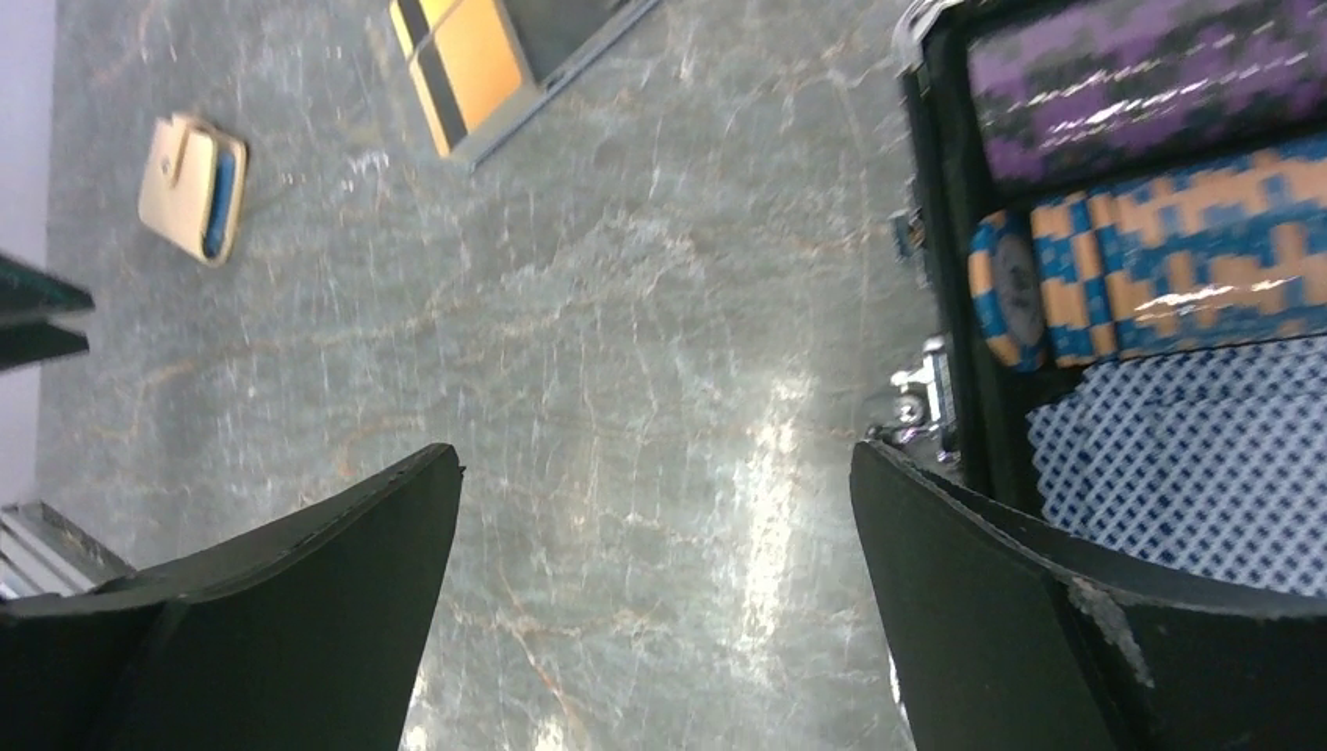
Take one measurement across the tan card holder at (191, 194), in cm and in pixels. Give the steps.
Real size ≈ 8.0 cm
Edges: (180, 248), (205, 124)
Size in the image = √((205 − 180)² + (248 − 124)²) = 126 px
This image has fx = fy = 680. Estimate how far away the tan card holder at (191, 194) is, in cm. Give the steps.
Depth = focal length × real size / size in the image = 680 × 8.0 / 126 = 43.2 cm
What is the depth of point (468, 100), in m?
0.28
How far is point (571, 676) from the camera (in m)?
0.28
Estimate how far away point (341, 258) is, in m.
0.36
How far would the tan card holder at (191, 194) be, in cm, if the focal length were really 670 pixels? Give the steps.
Depth = focal length × real size / size in the image = 670 × 8.0 / 126 = 42.5 cm
